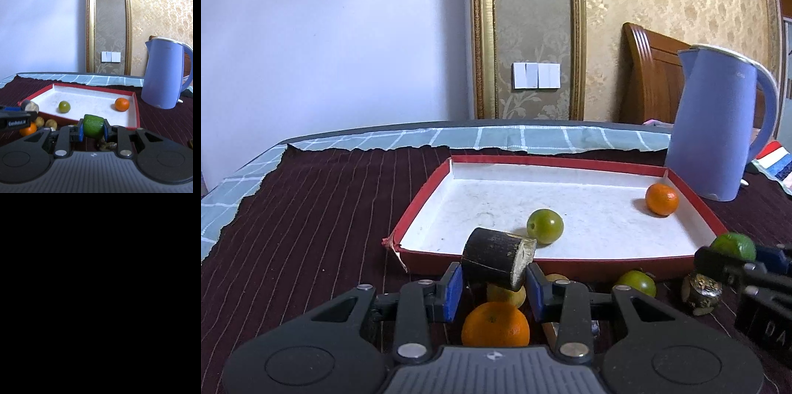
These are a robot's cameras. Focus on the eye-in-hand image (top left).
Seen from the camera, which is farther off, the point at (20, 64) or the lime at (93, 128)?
The point at (20, 64).
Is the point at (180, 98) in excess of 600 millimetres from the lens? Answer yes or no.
No.
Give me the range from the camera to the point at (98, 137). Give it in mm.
123 millimetres.
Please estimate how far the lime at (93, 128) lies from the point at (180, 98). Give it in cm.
46.2 centimetres.
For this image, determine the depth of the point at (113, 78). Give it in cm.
60.5 centimetres.
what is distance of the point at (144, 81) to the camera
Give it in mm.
386 millimetres.
